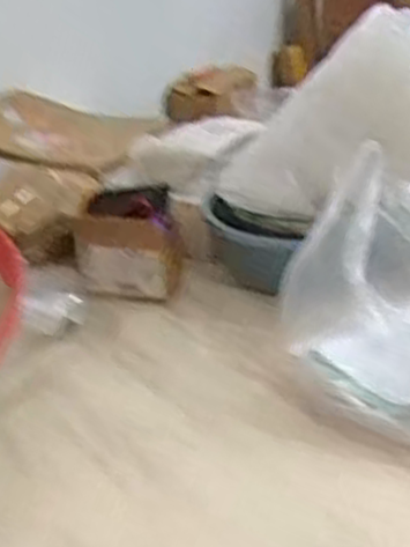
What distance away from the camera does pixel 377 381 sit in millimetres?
1052

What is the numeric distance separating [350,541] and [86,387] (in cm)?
42.7

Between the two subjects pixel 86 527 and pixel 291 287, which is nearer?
pixel 86 527

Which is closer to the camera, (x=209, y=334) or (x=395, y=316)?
(x=395, y=316)

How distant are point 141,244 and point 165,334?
145 mm

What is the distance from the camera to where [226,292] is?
1.39m

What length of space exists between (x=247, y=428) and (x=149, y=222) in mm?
387

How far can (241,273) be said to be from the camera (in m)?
1.37

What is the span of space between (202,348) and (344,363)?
237 millimetres

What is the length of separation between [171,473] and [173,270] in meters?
0.42

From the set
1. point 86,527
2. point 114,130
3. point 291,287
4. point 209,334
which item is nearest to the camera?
point 86,527

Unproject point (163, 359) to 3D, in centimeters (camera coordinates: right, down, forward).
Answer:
(-5.7, 11.8, 121.0)

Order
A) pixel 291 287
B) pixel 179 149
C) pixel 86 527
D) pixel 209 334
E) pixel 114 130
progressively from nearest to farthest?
pixel 86 527
pixel 291 287
pixel 209 334
pixel 179 149
pixel 114 130

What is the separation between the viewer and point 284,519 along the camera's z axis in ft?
2.97

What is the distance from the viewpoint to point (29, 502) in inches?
36.55

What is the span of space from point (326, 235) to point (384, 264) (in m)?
0.09

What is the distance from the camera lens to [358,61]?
124.8 centimetres

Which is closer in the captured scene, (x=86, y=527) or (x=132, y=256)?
(x=86, y=527)

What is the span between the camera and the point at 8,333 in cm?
118.3

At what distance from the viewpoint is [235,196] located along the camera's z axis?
52.70 inches

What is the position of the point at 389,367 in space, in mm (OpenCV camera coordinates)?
(227, 114, 1057)

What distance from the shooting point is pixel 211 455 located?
1.01m

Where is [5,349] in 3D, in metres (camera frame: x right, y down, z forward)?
(-0.258, 0.101, 1.166)
